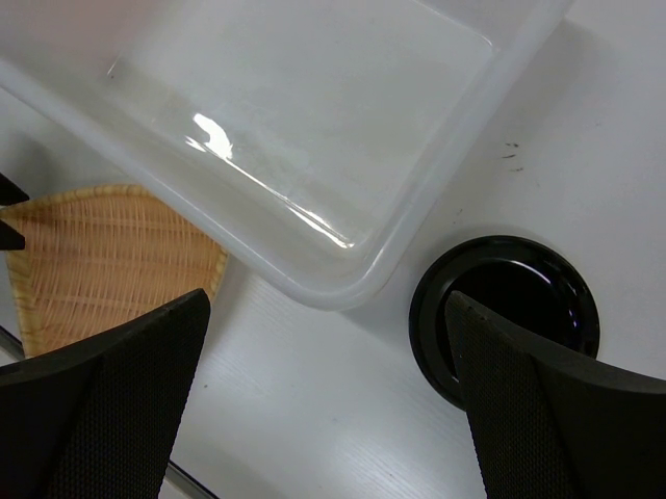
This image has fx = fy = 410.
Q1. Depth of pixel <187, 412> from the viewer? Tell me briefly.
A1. About 374 mm from the camera.

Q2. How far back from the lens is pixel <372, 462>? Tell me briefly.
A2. Roughly 350 mm from the viewpoint.

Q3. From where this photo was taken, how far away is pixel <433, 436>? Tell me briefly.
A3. Depth: 346 mm.

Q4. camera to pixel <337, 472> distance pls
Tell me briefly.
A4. About 353 mm.

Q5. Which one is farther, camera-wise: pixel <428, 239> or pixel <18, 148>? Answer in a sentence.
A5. Pixel <18, 148> is farther.

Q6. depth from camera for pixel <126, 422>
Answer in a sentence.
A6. It's 93 mm away.

